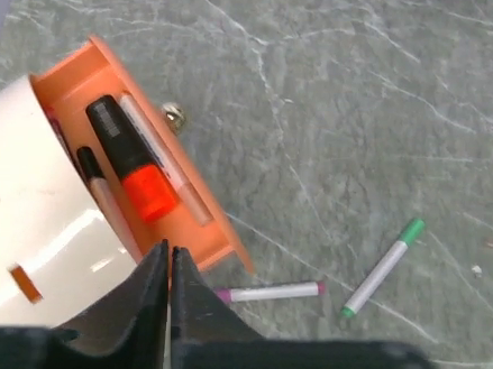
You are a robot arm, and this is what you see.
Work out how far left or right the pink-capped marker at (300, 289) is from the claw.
11.5 centimetres to the right

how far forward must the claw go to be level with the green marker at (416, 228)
18.2 centimetres

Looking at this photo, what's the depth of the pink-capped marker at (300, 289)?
43.6 centimetres

